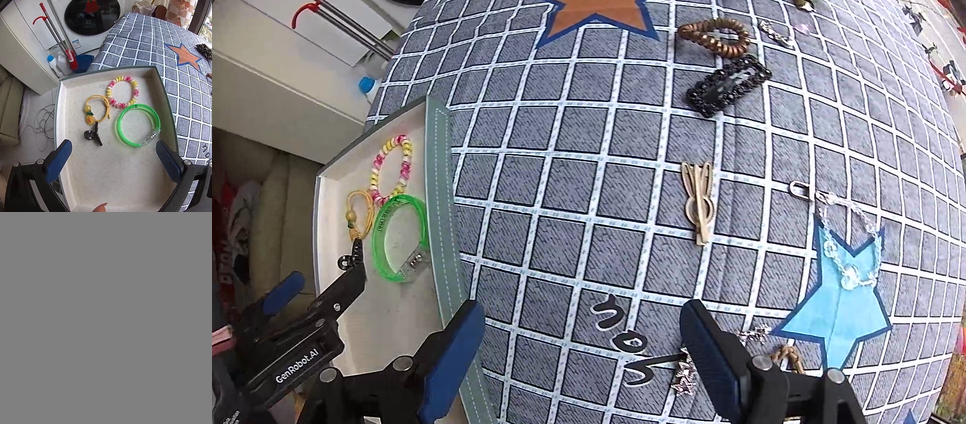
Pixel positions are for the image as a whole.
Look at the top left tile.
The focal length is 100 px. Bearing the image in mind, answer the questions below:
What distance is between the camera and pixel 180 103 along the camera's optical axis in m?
0.180

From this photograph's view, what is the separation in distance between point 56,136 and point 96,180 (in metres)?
0.114

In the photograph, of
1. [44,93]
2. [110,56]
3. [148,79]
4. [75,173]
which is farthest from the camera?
[44,93]

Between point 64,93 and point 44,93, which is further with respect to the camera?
point 44,93

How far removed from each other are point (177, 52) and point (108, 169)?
14.98 inches

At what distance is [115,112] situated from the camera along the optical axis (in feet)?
0.628

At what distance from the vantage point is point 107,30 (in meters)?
0.820

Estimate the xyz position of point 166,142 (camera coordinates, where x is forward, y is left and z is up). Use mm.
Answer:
(157, -113, -68)

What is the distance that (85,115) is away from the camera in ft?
0.657

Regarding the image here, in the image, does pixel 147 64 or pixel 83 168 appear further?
pixel 147 64

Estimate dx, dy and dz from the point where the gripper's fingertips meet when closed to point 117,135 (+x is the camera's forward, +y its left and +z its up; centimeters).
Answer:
(4.8, -1.1, -1.1)

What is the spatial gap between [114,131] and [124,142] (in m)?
0.027

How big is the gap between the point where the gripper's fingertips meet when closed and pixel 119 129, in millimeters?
49

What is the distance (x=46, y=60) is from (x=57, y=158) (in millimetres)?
1023

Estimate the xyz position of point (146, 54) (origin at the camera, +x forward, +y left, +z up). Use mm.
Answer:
(240, -110, 146)

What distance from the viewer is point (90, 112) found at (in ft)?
0.620

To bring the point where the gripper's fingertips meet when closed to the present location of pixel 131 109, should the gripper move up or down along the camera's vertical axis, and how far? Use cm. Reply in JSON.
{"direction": "up", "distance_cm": 3.5}

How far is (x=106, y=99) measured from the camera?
0.194 m

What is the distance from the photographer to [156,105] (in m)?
0.184

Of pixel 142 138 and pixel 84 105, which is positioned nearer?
pixel 142 138

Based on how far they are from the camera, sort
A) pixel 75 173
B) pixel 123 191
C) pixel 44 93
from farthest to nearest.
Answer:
pixel 44 93 > pixel 75 173 > pixel 123 191

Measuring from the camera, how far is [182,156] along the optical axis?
14.1cm

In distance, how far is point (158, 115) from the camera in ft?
0.577

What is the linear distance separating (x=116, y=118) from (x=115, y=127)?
16 mm

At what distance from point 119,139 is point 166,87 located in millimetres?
153

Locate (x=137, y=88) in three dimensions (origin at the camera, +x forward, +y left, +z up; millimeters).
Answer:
(195, -62, 35)

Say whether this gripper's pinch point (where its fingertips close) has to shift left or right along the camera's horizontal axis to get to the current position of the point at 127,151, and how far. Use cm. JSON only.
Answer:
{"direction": "right", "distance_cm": 2.8}
